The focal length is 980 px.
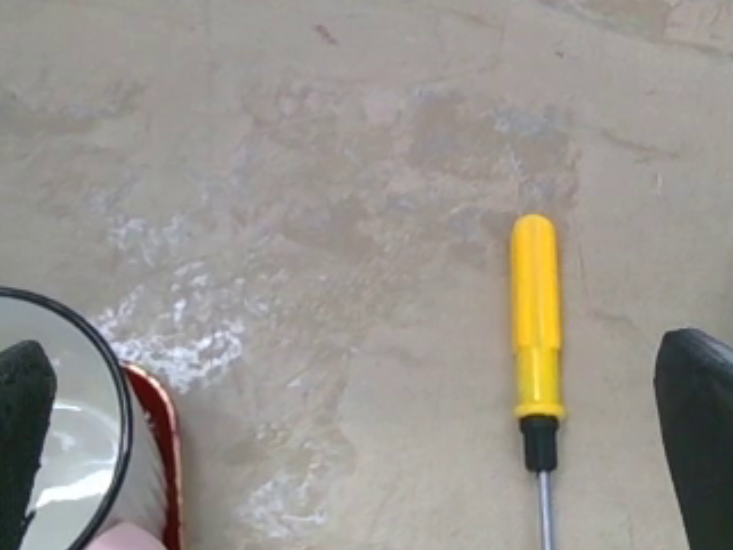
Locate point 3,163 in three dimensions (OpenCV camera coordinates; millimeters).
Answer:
(-149, -47, 407)

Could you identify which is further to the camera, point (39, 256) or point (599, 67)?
point (599, 67)

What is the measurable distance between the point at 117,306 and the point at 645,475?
20.9 centimetres

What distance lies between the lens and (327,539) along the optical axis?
0.357m

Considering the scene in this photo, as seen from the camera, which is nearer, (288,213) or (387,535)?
(387,535)

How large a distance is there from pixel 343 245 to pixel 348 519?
0.346 ft

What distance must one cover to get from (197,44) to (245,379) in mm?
153

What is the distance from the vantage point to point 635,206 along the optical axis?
0.404 meters

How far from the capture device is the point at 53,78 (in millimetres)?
422

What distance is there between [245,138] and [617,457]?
196 millimetres

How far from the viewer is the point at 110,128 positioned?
413 millimetres

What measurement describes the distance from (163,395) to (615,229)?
190 mm

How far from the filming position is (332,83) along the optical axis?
42.3 cm

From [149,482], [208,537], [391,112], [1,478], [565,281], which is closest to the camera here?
[1,478]

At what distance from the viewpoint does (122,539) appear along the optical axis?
0.273 meters

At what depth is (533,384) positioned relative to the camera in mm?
361

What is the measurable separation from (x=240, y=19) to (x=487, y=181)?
13.3cm

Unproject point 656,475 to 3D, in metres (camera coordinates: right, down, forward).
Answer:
(0.108, 0.074, 0.366)

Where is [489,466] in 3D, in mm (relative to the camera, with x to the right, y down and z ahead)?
(46, 70, 366)

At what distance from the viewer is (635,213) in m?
0.403

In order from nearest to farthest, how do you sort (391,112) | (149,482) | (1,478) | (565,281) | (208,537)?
(1,478)
(149,482)
(208,537)
(565,281)
(391,112)

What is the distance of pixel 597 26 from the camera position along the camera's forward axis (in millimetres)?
436

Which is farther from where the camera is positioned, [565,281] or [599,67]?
[599,67]
